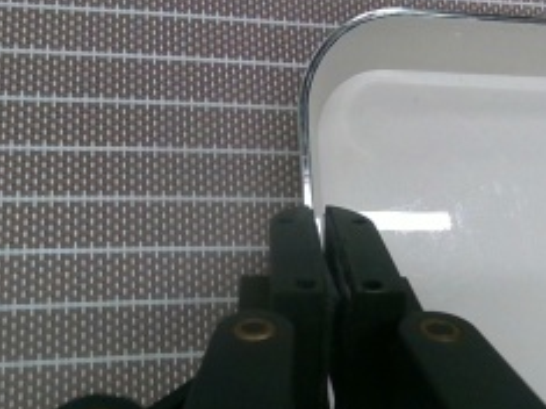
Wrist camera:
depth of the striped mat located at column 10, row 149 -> 4.8 in
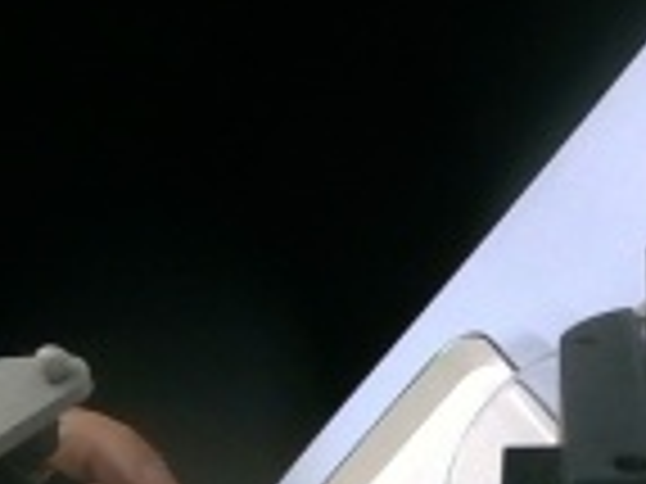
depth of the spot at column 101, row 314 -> 49.3 in
